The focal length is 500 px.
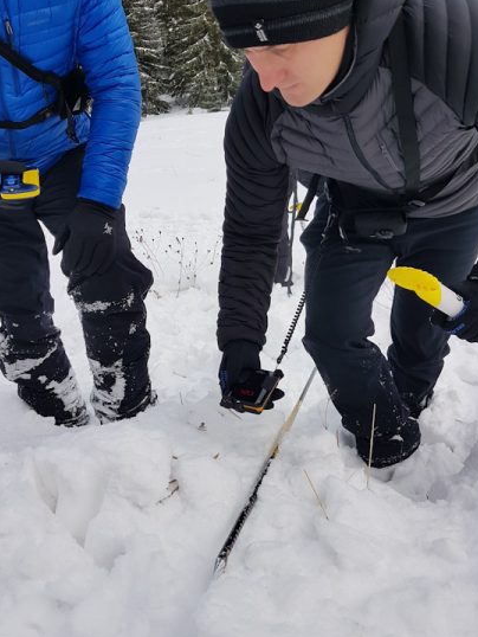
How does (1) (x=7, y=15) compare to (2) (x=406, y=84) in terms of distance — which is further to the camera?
(1) (x=7, y=15)

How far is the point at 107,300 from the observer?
2.34 m

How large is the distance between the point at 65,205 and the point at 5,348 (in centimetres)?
83

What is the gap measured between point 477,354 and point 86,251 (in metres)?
2.64

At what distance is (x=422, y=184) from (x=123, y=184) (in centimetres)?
129

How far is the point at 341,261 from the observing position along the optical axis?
80.2 inches

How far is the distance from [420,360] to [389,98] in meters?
1.31

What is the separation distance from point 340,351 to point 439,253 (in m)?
0.58

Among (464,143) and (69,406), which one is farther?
(69,406)

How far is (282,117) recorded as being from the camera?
1.75 metres

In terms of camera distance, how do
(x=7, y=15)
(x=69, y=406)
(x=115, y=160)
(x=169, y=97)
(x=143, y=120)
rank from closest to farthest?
1. (x=7, y=15)
2. (x=115, y=160)
3. (x=69, y=406)
4. (x=143, y=120)
5. (x=169, y=97)

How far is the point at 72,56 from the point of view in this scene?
6.89ft

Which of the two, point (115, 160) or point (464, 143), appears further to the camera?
point (115, 160)

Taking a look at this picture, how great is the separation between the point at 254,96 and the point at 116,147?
697 millimetres

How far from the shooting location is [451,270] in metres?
2.09

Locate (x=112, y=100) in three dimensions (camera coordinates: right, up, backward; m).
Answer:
(-0.54, 0.93, -2.16)

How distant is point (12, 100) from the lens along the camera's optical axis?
6.50 feet

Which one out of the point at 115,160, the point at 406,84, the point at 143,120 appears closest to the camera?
the point at 406,84

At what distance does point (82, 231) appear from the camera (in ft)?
6.84

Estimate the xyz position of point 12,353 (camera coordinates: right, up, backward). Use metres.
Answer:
(-1.15, -0.18, -2.56)

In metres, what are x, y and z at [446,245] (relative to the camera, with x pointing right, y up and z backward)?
(0.86, 0.30, -2.05)

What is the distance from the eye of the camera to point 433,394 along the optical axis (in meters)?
2.73

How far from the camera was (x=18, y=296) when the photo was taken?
2413 mm
